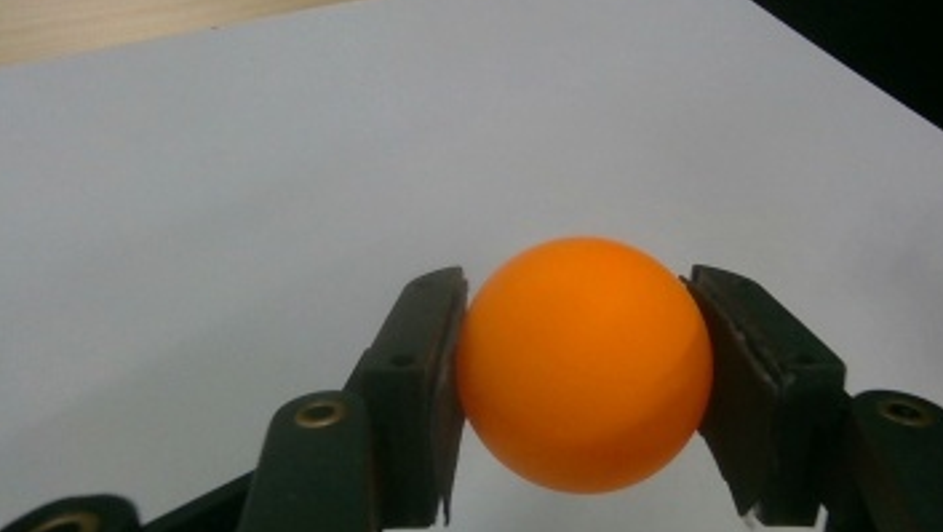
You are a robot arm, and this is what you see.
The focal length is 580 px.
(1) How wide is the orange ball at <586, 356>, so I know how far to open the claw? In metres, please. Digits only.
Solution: 0.034
